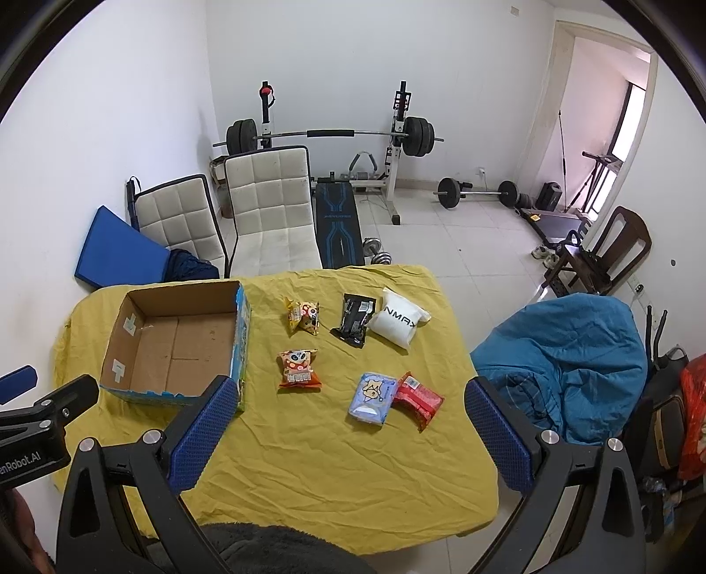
The camera is separated from the empty cardboard box at (177, 349) by 546 mm.
Of the barbell rack at (331, 133) and the white pouch at (398, 323), the more remote from the camera is the barbell rack.
Along the camera's viewing axis, the blue quilt at (569, 358) is 687 mm out.
Relative to the camera, the yellow-covered table at (309, 464) sits at a depth of 430 mm.
Checking pixel (534, 152) against pixel (396, 398), the one with less depth is pixel (396, 398).
The z-distance from the camera to pixel (571, 220) is 2419 mm.
The distance from the camera to pixel (411, 91) is 1643 mm.
The range from the camera to pixel (505, 153) is 2121 mm.
